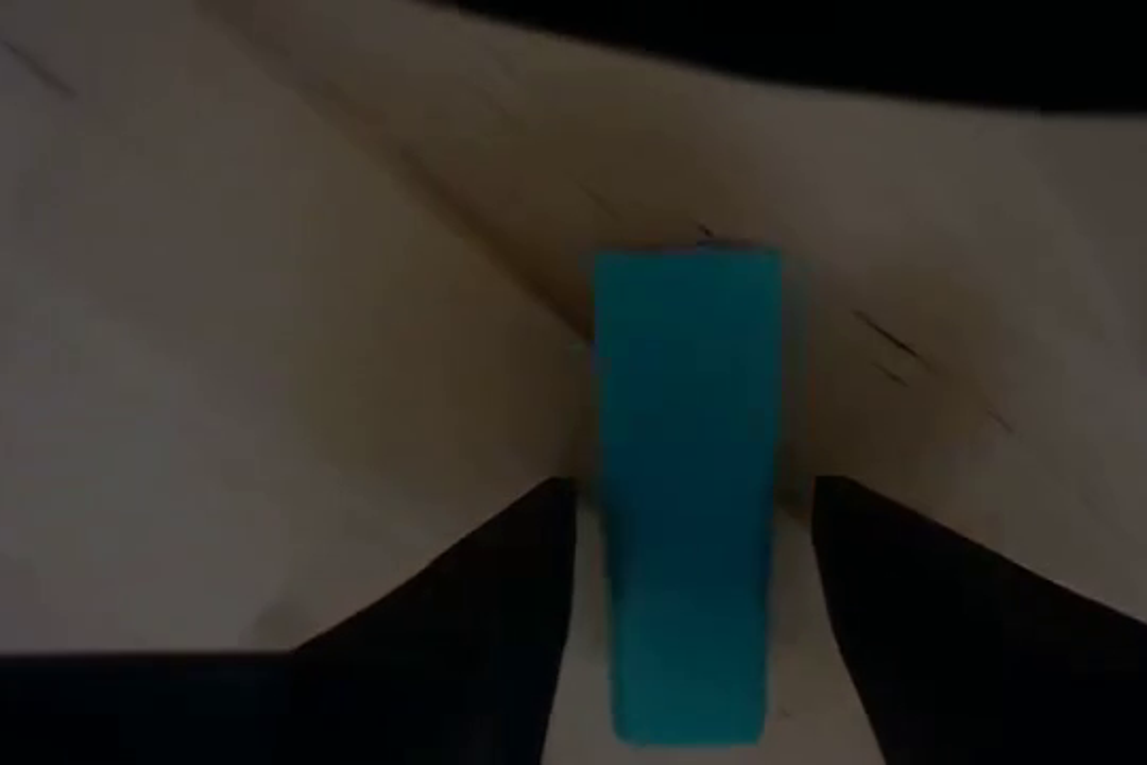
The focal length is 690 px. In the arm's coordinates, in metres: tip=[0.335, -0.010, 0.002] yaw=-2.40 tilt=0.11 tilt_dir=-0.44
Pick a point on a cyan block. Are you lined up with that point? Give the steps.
Cyan block: at (685, 489)
Where the gripper would land: (696, 508)
Offset right in the picture ≈ -0.002 m
Offset up in the picture ≈ 0.008 m
Picture right, in the arm's axes = (cos(yaw), sin(yaw)) = (cos(-2.40), sin(-2.40)) = (-0.737, -0.675)
Picture up, in the arm's axes = (-sin(yaw), cos(yaw)) = (0.675, -0.737)
Move = offset right * picture right + offset up * picture up = -0.002 * (-0.737, -0.675) + 0.008 * (0.675, -0.737) = (0.007, -0.005) m
Target = tip + move = (0.335, -0.010) + (0.007, -0.005) = (0.342, -0.015) m
Length of the move = sqrt(0.007^2 + (-0.005)^2) = 0.009 m
Lined up (within 0.02 m)? 0.009 < 0.02, so yes
